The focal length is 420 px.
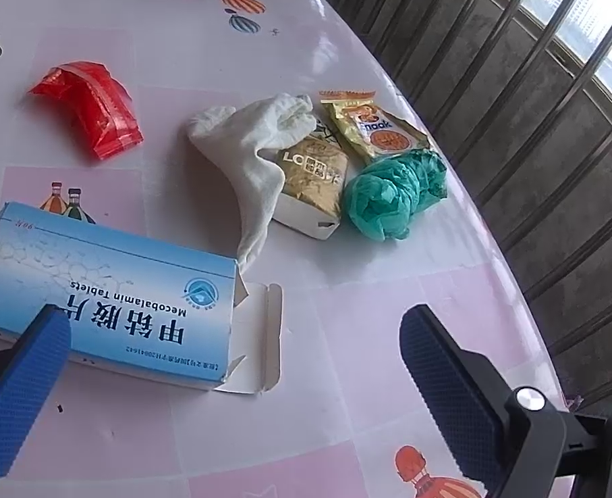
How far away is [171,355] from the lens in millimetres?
178

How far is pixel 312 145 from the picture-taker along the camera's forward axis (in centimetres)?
30.6

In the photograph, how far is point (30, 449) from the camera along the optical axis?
0.147m

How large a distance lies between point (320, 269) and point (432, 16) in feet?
4.016

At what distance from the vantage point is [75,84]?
0.814 feet

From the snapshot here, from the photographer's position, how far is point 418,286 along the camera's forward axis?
30.8cm

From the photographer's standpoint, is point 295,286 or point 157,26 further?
point 157,26

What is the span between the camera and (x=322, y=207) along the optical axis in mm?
275

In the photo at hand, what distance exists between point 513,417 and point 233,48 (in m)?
0.425

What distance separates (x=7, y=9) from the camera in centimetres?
29.4

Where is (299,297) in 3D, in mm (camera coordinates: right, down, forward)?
(-3, 31, 262)

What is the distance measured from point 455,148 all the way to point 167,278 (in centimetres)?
111.6

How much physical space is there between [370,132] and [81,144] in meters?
0.261

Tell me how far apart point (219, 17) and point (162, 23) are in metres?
0.082

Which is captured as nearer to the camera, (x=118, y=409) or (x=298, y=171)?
(x=118, y=409)

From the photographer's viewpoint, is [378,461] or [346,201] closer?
[378,461]

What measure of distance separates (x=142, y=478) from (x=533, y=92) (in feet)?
3.628

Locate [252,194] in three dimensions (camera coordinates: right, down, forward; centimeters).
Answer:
(-3.1, -3.1, 23.6)

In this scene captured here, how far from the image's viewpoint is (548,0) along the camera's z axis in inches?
30.68

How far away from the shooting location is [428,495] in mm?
218

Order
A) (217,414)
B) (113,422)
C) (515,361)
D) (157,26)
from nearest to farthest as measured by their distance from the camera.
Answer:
(113,422), (217,414), (515,361), (157,26)

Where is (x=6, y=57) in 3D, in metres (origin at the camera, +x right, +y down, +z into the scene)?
(-0.254, -0.161, 0.260)

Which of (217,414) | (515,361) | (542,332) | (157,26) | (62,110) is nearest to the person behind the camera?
(217,414)
